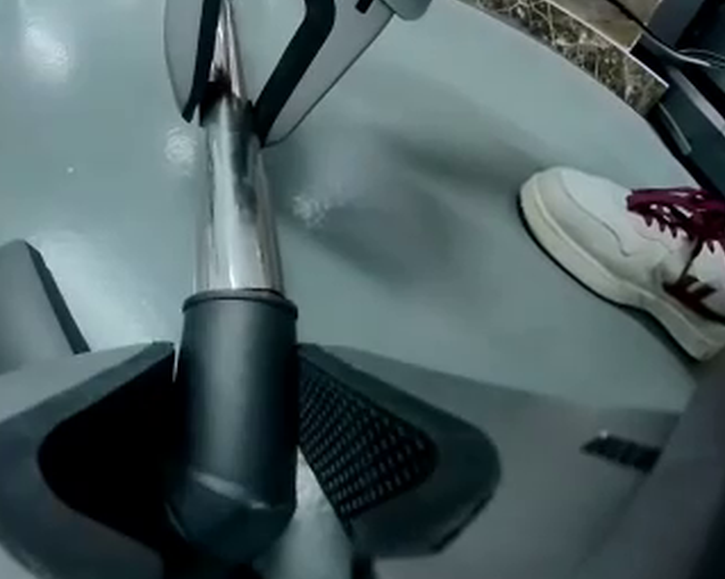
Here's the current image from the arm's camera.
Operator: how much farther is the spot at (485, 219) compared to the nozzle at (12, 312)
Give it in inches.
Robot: 7.7
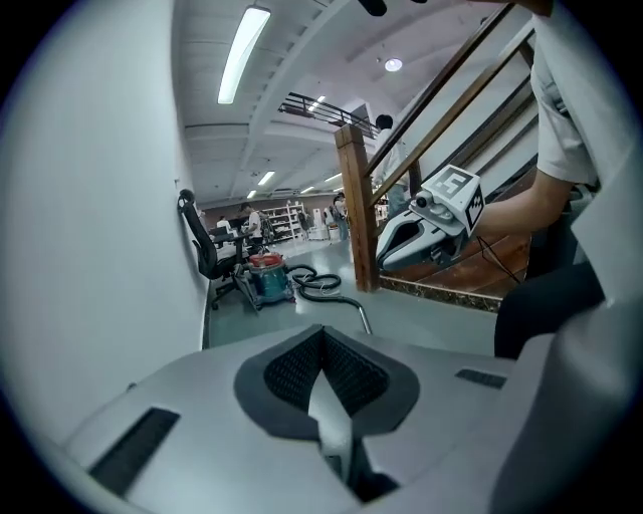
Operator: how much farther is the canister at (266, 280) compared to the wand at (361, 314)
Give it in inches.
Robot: 10.6
